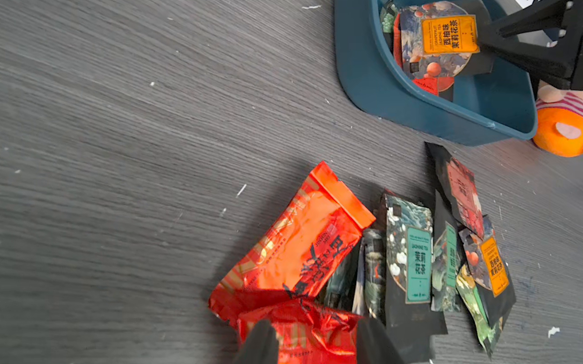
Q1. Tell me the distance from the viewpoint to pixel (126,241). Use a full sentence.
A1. Pixel (126,241) appears at a camera distance of 16.4cm.

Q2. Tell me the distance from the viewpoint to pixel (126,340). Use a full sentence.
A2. Pixel (126,340) appears at a camera distance of 15.6cm.

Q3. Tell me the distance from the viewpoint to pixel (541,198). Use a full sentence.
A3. Pixel (541,198) appears at a camera distance of 42.3cm.

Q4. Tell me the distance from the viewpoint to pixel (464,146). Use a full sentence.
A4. Pixel (464,146) appears at a camera distance of 35.0cm.

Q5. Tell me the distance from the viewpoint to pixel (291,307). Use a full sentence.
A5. Pixel (291,307) appears at a camera distance of 17.1cm.

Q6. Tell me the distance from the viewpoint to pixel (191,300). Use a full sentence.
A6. Pixel (191,300) appears at a camera distance of 17.3cm.

